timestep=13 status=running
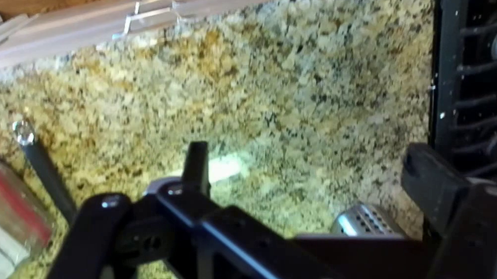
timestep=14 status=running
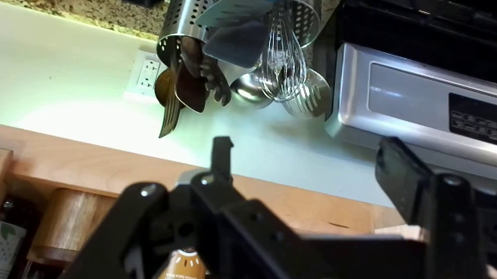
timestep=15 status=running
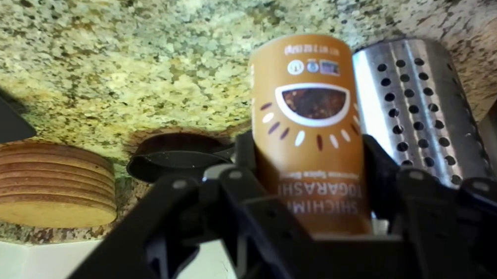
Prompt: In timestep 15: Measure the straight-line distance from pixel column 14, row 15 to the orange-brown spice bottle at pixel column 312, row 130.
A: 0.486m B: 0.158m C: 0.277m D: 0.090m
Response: C

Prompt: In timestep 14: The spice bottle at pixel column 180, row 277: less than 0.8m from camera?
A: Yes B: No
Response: A

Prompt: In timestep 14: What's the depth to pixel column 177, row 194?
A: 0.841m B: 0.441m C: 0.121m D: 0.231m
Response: C

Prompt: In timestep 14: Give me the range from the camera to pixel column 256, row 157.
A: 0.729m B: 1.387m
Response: A

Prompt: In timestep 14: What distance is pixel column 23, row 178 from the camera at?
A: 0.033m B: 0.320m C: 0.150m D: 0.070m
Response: B

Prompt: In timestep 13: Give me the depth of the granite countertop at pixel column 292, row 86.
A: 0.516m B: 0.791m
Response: A

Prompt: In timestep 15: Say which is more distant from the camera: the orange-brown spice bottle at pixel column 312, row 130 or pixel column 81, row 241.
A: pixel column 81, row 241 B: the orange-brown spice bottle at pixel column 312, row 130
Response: A

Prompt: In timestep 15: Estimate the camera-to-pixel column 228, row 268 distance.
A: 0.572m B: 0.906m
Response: A

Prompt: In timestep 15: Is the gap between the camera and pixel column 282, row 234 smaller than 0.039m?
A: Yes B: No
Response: B

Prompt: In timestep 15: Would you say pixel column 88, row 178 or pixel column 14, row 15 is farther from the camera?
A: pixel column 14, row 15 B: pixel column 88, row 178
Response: B

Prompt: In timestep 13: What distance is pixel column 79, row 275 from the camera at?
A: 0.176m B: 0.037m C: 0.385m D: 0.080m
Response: D

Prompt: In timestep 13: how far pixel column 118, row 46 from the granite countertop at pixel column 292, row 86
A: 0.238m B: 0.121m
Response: A

